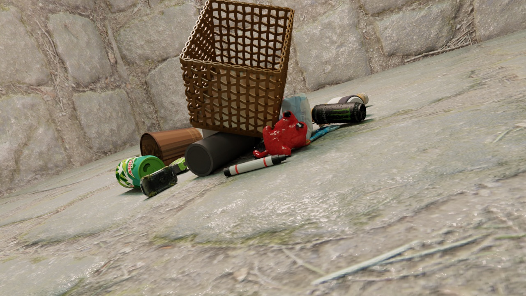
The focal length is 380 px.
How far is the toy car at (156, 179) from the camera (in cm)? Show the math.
Opposite edges: (141, 189), (176, 173)
Real size parallel to the image plane ≈ 9.1 cm
Size in the image = √((176 − 141)² + (189 − 173)²) = 38 px
Distance = focal length × real size / size in the image = 380 × 9.1 / 38 = 91.0 cm
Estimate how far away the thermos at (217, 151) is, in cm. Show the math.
Opposite edges: (194, 174), (259, 137)
Real size parallel to the image plane ≈ 19.4 cm
Size in the image = √((259 − 194)² + (174 − 137)²) = 75 px
Distance = focal length × real size / size in the image = 380 × 19.4 / 75 = 98.3 cm
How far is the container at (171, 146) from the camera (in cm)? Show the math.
Opposite edges: (140, 145), (202, 138)
Real size parallel to the image plane ≈ 20.4 cm
Size in the image = √((202 − 140)² + (145 − 138)²) = 62 px
Distance = focal length × real size / size in the image = 380 × 20.4 / 62 = 125.0 cm
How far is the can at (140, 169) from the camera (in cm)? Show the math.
Opposite edges: (116, 166), (164, 166)
Real size parallel to the image plane ≈ 12.5 cm
Size in the image = 164 − 116 = 48 px
Distance = focal length × real size / size in the image = 380 × 12.5 / 48 = 99.0 cm
